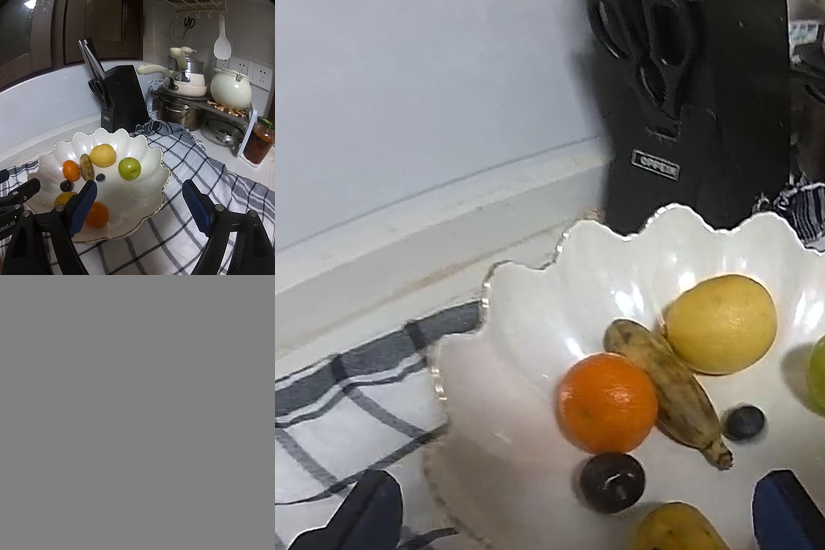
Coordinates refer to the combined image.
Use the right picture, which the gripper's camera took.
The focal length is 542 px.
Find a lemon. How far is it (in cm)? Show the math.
Position in the image: (720, 323)
Edge pixels: (677, 355), (771, 295)
Size in pixels = sqrt((771 - 677)**2 + (355 - 295)**2) = 112 px
True size ~ 6.1 cm
Depth = focal length * true size / size in pixels = 542 * 6.1 / 112 = 29.5 cm
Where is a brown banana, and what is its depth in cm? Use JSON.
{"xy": [677, 392], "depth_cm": 26.2}
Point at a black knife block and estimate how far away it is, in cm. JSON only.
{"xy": [694, 89], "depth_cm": 33.0}
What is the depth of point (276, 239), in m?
0.30
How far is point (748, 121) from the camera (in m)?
0.37
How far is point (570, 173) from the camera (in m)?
0.43
